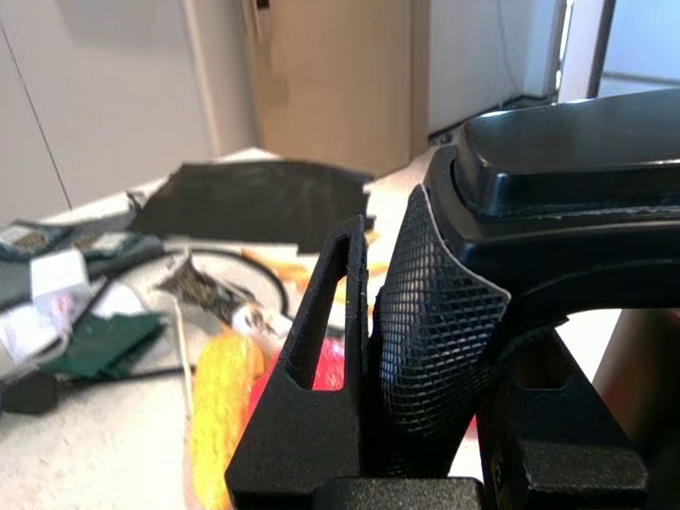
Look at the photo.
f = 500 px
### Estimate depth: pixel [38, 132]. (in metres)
1.518 m

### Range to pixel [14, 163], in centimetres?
150.8 cm

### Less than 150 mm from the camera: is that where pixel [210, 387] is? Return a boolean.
False

